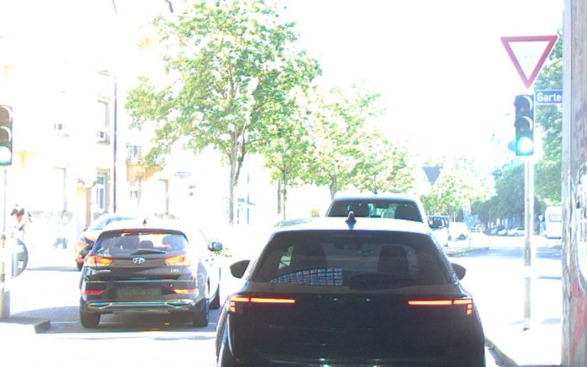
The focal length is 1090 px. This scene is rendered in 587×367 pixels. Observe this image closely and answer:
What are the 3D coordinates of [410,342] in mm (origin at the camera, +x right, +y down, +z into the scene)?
(696, 905, 6459)

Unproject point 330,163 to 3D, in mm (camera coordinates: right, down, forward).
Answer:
(2257, -1148, 65502)

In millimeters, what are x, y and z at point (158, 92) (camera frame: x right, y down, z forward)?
(-6403, -4123, 53021)

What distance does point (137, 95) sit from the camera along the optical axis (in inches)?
2067

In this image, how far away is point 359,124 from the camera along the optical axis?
72770 millimetres

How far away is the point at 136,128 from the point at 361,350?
151ft

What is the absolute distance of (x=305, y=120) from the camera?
175ft

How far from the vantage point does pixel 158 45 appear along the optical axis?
177ft

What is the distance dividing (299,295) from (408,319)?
2.19 feet

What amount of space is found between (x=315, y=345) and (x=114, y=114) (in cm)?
5165

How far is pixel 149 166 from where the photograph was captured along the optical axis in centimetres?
5396

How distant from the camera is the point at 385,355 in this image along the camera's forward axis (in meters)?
6.43

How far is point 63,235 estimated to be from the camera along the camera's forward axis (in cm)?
5150

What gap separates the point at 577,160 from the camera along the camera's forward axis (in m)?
10.8

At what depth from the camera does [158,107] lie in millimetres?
52000
